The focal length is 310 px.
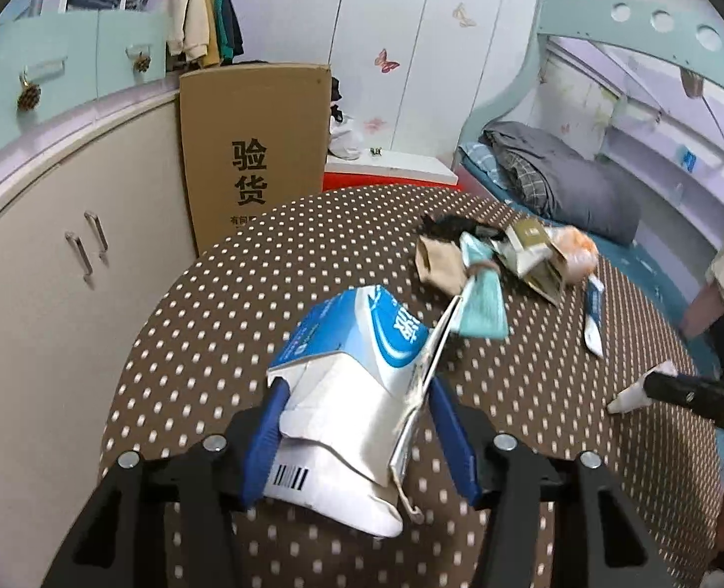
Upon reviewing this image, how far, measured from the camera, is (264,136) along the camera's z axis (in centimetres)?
77.6

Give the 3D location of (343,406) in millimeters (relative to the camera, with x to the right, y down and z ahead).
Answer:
(-6, 36, 95)

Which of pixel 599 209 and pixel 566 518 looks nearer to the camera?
pixel 566 518

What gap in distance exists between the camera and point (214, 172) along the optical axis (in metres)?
0.822

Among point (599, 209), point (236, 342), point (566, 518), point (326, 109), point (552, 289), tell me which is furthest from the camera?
point (599, 209)

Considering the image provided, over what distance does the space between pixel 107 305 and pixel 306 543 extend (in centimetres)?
62.6

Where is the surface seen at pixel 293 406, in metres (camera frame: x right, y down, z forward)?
(-0.023, 0.038, 0.098)

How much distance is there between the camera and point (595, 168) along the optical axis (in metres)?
1.141

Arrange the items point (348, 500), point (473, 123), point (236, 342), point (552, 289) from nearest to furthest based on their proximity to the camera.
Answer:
point (348, 500), point (236, 342), point (552, 289), point (473, 123)

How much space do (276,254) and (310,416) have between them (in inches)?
6.21

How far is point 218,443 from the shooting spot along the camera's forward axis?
0.070 metres

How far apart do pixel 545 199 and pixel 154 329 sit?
4.472ft

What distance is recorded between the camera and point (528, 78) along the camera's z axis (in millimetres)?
1246

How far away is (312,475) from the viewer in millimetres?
81

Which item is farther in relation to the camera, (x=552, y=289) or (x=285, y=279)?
(x=552, y=289)

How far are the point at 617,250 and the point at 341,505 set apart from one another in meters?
1.735

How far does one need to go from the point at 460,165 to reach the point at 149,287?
1.594m

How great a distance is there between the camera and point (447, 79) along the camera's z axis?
128.8cm

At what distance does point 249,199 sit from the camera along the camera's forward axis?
91.2cm

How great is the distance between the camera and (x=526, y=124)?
1465mm

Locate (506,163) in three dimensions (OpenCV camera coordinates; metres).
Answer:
(0.692, -0.630, 1.258)

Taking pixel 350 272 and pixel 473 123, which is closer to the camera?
pixel 350 272

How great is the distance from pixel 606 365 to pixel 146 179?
2.985 ft
